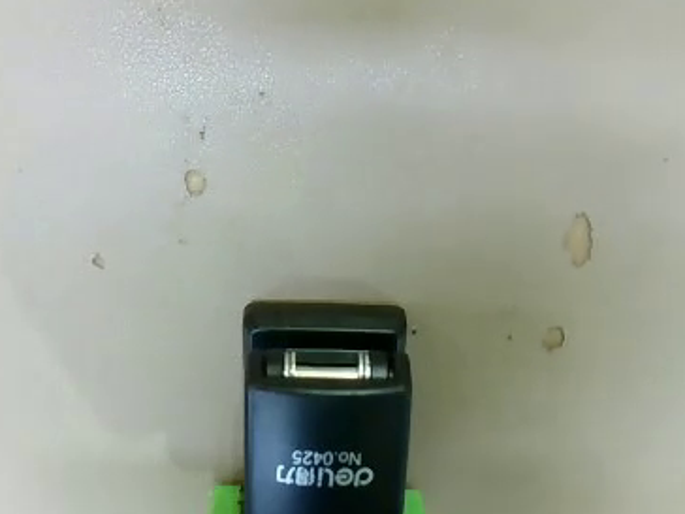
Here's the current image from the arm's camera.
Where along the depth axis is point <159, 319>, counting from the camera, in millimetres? About 149 mm
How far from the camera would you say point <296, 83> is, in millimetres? About 133 mm
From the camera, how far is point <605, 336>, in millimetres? About 153 mm
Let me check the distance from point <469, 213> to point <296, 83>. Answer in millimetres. About 45 mm
